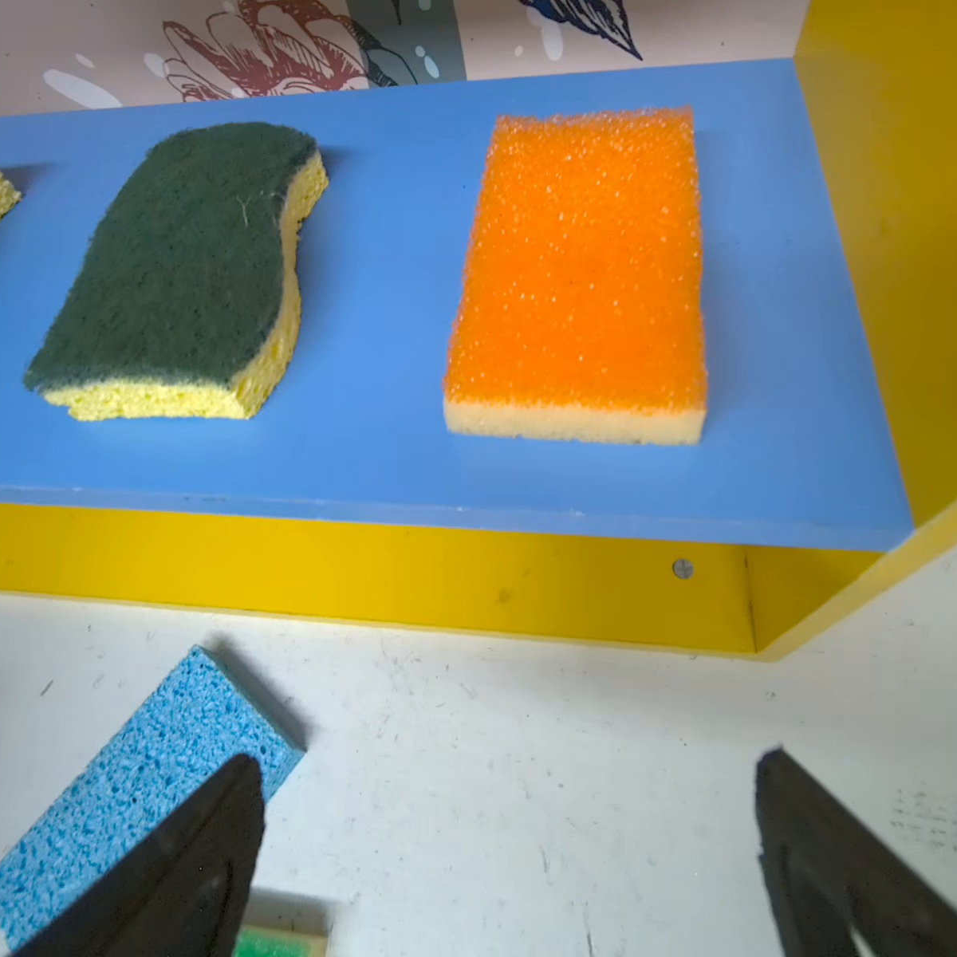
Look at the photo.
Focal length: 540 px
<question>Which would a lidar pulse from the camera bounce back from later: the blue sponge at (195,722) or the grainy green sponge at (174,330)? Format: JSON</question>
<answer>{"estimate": "the blue sponge"}</answer>
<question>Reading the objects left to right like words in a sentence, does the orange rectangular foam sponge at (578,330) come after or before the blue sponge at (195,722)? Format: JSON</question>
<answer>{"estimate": "after"}</answer>
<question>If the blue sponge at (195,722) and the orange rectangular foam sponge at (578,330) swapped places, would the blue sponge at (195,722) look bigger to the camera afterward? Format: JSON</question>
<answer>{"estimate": "yes"}</answer>
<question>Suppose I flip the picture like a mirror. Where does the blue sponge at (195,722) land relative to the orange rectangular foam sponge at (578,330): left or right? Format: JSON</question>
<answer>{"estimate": "right"}</answer>
